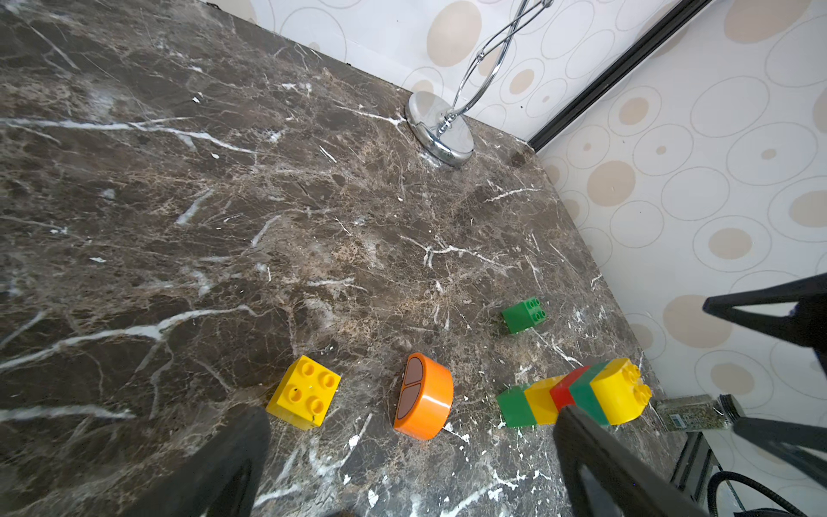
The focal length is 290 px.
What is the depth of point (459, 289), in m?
0.374
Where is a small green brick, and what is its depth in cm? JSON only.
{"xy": [523, 315], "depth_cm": 37.8}
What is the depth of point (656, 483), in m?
0.063
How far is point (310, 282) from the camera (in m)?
0.264
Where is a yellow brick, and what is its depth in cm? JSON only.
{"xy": [300, 403], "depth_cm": 18.3}
